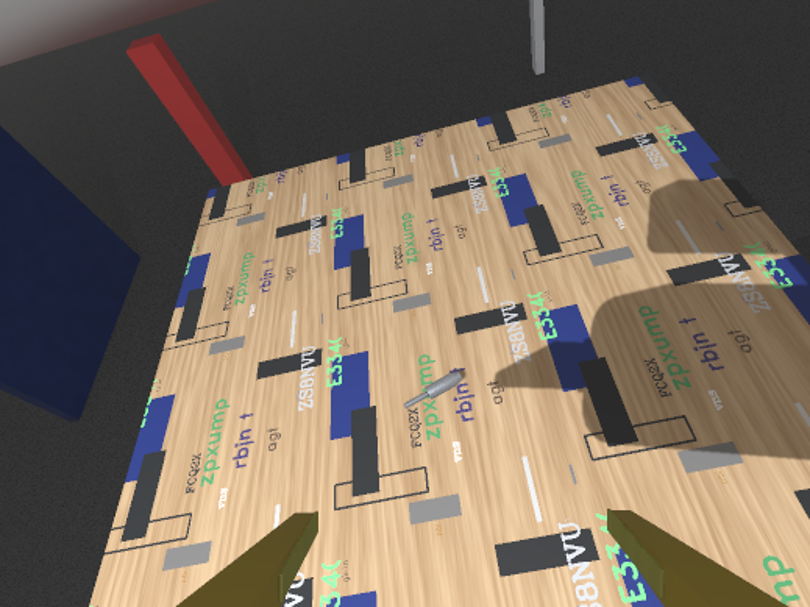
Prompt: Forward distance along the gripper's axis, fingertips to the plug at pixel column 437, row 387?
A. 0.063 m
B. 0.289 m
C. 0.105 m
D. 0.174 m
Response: D.

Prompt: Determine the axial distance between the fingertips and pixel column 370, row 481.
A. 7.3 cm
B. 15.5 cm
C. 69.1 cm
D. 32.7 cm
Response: B.

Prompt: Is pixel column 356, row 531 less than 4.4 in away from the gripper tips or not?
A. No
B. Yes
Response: A.

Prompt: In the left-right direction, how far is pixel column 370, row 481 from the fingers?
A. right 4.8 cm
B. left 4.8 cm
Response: B.

